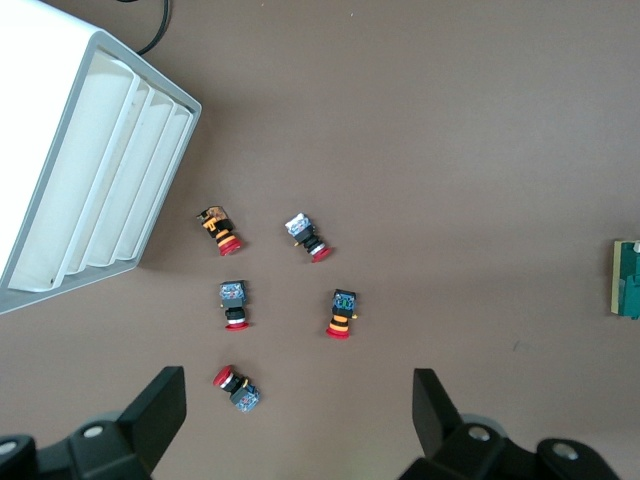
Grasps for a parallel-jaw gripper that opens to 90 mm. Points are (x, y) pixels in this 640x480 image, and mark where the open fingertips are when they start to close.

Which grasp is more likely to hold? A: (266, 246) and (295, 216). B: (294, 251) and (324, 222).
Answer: B

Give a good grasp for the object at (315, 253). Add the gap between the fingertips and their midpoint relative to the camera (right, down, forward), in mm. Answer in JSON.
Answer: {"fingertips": [[296, 247], [321, 227]], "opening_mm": 53, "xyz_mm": [-23, -11, 631]}

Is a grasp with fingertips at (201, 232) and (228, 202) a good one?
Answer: Yes

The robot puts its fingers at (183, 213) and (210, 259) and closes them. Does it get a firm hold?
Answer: No

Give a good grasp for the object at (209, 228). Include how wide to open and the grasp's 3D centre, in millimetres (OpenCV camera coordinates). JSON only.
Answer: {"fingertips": [[211, 205], [233, 254]], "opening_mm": 86, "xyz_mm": [-163, -23, 629]}

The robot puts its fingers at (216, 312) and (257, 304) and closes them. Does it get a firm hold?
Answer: Yes

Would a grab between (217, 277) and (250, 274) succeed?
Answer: No

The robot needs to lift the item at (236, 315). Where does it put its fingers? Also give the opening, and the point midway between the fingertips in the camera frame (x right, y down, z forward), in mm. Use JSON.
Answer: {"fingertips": [[219, 305], [252, 303]], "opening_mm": 56, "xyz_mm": [-145, 100, 645]}

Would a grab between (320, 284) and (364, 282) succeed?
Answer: No

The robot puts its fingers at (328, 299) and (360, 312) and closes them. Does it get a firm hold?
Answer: Yes

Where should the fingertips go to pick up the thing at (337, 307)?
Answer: [[325, 308], [360, 316]]

